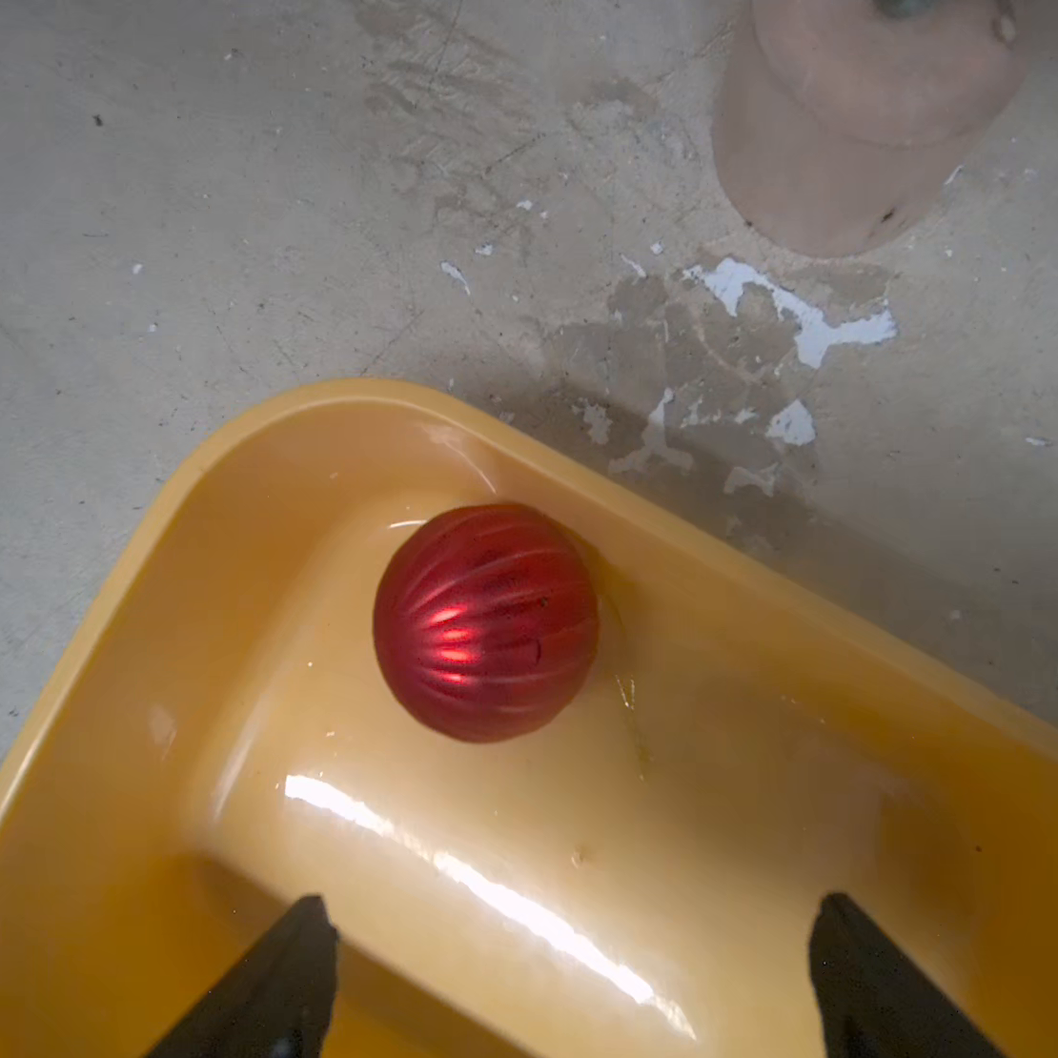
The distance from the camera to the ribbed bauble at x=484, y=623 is 6 inches.
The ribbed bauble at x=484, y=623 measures 2 inches across.
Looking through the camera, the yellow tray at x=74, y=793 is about 6 inches away.
